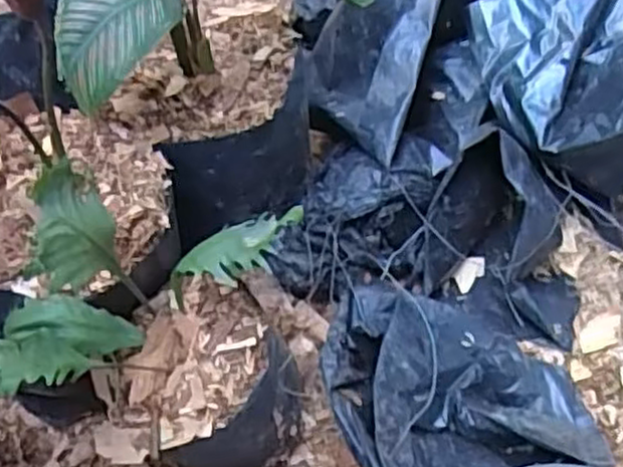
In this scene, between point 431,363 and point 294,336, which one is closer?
point 431,363

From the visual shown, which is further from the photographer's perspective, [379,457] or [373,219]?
[373,219]

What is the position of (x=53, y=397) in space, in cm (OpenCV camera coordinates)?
(-18.5, 11.7, 53.8)

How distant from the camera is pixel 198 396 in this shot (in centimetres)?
44.3

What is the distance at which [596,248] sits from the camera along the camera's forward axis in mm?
637

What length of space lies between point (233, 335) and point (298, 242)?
0.142 m

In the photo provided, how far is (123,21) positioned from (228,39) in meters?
0.133

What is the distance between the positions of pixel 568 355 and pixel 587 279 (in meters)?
0.073

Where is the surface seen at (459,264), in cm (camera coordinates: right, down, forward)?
(12.5, 2.6, 63.6)

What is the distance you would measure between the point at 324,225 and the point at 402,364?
14.6 cm

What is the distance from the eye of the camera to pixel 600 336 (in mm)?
592

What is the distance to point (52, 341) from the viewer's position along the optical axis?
417mm

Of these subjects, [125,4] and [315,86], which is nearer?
[125,4]

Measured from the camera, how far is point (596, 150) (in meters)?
0.546

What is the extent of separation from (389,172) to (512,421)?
0.671ft

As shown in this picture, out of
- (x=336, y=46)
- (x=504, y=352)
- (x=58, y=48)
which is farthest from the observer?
(x=336, y=46)

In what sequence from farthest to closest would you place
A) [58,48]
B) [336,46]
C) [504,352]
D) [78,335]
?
1. [336,46]
2. [504,352]
3. [58,48]
4. [78,335]

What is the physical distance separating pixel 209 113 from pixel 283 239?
0.382ft

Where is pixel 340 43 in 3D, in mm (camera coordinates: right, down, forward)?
(25, -164, 638)

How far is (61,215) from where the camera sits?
362 mm

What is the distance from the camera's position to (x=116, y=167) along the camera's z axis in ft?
1.574

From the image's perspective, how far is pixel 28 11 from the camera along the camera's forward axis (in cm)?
36.0

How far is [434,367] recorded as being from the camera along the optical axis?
496 mm
